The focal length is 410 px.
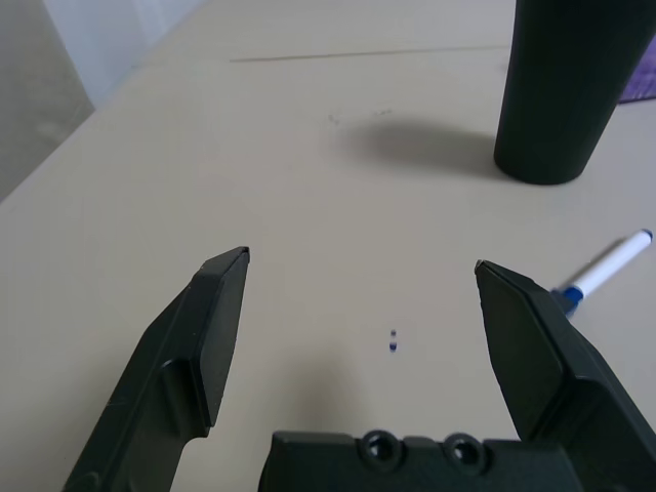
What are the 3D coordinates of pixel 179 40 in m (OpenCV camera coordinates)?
(-0.254, -0.356, 0.684)

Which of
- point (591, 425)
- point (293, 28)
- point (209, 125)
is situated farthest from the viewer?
point (293, 28)

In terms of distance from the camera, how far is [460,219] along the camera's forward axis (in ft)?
0.89

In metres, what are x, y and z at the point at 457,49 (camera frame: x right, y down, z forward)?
(0.165, -0.253, 0.510)

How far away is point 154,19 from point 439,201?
744 millimetres

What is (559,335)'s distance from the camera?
8.7 centimetres

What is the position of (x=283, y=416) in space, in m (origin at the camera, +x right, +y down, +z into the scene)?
(-0.020, 0.076, 0.181)

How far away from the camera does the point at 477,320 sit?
0.21m

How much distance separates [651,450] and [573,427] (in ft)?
0.06

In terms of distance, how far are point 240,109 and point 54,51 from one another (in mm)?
433

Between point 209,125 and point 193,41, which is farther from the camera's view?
point 193,41

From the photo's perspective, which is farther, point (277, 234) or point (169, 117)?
point (169, 117)

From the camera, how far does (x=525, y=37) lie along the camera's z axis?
0.23 meters

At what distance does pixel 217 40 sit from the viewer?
2.171 ft

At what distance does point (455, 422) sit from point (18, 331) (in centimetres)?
24.6

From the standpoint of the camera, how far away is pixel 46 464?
0.17m

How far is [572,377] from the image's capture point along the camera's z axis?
7.8 centimetres

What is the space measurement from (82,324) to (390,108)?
329 mm

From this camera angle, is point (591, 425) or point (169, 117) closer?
point (591, 425)

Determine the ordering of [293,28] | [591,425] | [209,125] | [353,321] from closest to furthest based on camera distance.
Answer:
[591,425], [353,321], [209,125], [293,28]

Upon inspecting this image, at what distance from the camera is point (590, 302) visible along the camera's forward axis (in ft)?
0.69

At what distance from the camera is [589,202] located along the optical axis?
10.69 inches

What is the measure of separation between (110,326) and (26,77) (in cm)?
63.3
